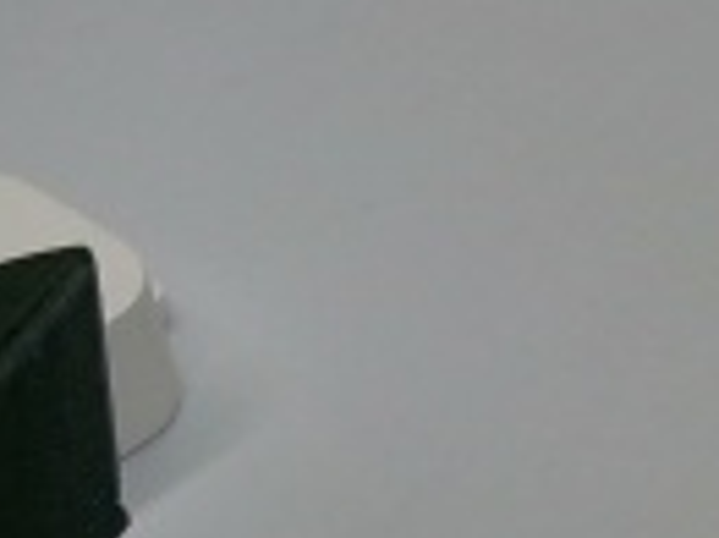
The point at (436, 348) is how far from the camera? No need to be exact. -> 25 centimeters
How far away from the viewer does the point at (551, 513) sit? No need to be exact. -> 21 centimeters
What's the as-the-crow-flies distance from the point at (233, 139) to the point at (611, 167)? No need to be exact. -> 10 centimeters
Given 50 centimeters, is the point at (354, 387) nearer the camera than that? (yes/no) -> Yes
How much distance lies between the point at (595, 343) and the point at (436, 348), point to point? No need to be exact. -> 3 centimeters
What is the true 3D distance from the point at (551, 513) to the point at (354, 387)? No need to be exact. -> 5 centimeters
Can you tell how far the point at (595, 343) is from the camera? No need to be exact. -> 25 centimeters
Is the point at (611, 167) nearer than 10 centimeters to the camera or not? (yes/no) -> No
